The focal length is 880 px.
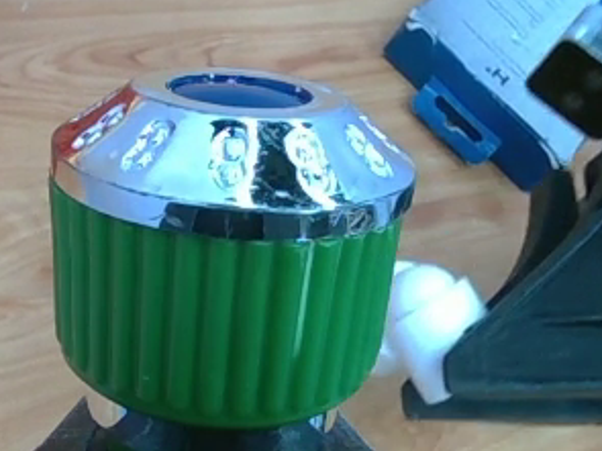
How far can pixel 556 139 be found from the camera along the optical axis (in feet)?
1.58

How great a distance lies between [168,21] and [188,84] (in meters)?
0.38

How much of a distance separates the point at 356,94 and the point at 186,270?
413 millimetres

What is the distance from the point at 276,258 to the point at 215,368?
0.041ft

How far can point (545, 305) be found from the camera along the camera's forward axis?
292mm

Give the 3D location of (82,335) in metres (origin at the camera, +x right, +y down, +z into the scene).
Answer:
(-0.022, 0.011, 0.088)

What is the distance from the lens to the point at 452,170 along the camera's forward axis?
487 mm

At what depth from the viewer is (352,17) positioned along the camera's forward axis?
1.674 feet

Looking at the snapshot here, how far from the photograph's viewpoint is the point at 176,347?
0.267 ft

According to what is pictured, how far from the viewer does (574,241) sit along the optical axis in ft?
0.97

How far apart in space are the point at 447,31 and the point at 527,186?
9.4 centimetres

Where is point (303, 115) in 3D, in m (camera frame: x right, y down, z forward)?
(0.000, -0.010, 0.085)

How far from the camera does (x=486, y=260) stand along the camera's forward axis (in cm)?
46.7

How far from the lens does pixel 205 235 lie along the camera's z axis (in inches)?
3.04

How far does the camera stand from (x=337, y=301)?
0.09 meters

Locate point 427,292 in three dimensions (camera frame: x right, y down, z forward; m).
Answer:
(0.040, 0.022, 0.292)
